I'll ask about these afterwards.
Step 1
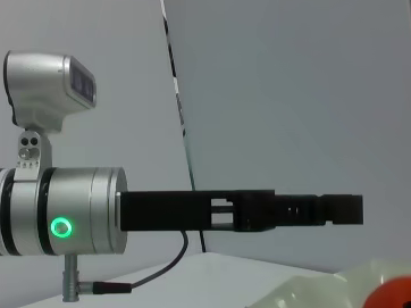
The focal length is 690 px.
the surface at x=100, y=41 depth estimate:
88.3cm.
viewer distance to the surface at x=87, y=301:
80.5cm.
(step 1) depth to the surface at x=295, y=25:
72.5cm.
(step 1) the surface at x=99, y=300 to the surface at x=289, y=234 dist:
23.5cm.
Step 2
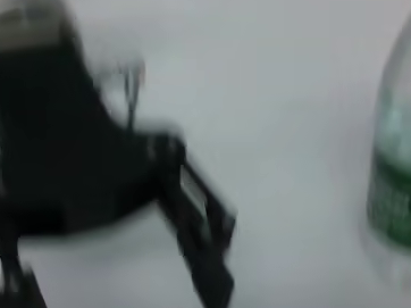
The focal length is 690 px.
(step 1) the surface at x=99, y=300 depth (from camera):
80.2cm.
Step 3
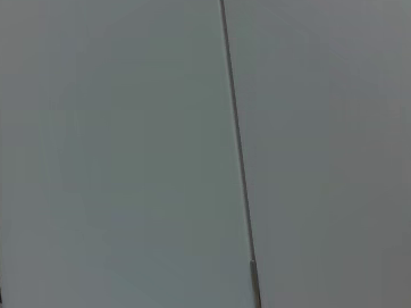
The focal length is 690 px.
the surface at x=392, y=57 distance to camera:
40.3cm.
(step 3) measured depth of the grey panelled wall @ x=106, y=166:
61.4cm.
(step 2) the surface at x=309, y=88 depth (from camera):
51.2cm.
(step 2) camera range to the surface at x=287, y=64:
53.8cm.
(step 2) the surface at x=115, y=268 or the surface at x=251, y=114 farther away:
The surface at x=251, y=114.
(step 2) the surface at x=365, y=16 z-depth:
57.8cm.
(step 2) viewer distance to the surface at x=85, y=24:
60.5cm.
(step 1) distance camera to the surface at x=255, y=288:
74.8cm.
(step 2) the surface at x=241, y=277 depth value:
38.4cm.
